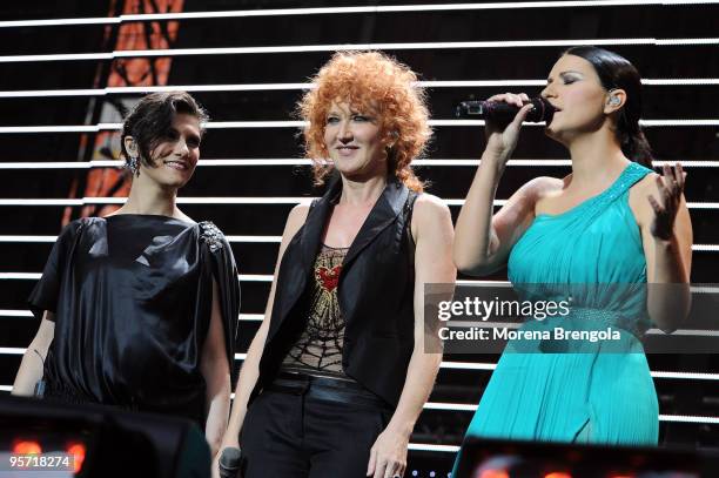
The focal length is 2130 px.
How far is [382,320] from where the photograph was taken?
15.9 ft

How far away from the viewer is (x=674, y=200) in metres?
3.95

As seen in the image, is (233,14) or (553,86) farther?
(233,14)

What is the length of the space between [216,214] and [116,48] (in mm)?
990

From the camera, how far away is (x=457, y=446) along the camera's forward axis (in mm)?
7535

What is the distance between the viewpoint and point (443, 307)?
4906 millimetres

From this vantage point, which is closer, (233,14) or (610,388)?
(610,388)

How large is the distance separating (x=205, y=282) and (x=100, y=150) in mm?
3358

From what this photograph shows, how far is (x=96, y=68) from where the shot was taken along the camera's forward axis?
30.2 ft

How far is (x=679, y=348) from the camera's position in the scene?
23.3ft

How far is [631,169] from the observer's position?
450cm

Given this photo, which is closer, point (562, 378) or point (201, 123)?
point (562, 378)

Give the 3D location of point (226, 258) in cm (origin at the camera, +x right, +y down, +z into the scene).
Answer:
(-37, 5, 584)

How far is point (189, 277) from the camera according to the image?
5.65m

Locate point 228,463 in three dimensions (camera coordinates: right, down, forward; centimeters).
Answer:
(-29, 50, 479)

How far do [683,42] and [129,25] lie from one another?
2.56 meters

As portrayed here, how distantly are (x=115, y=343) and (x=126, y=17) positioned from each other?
3929 mm

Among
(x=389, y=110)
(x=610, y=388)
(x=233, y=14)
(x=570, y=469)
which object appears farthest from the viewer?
(x=233, y=14)

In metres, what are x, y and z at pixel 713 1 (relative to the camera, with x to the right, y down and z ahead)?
(1.30, -0.87, 7.84)

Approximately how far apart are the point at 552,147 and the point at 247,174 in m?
1.34

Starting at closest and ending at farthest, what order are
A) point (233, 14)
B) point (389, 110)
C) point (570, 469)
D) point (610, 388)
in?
point (570, 469)
point (610, 388)
point (389, 110)
point (233, 14)

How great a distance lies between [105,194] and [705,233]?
8.59ft

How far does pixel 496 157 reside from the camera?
4.59 metres
